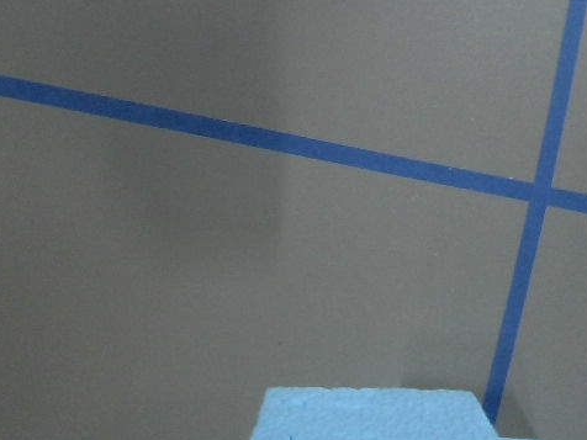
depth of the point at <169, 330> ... 29.2 cm
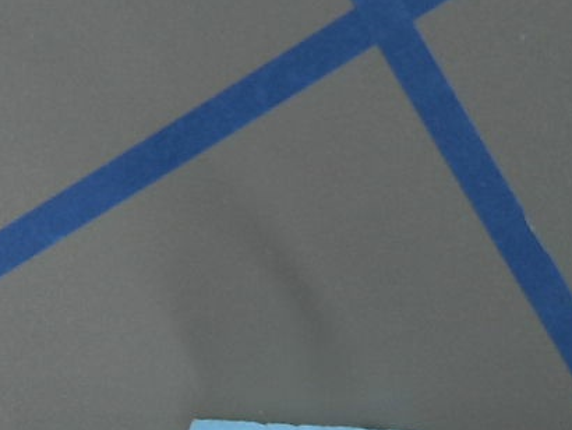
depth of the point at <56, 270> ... 15.7 cm
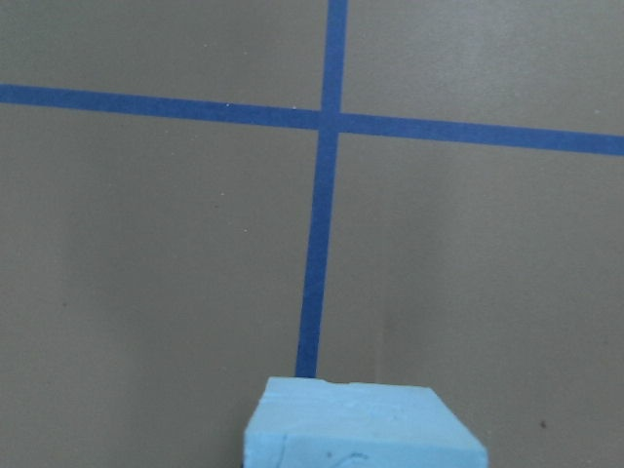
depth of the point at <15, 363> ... 21.8 cm
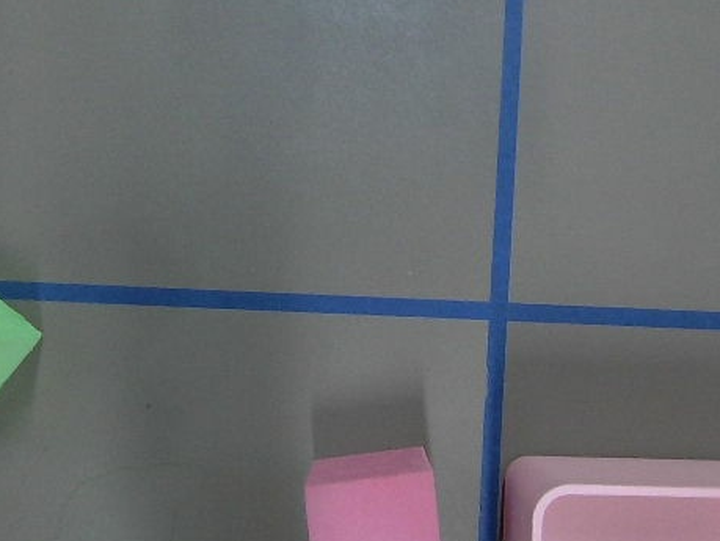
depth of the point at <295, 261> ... 39.3 cm
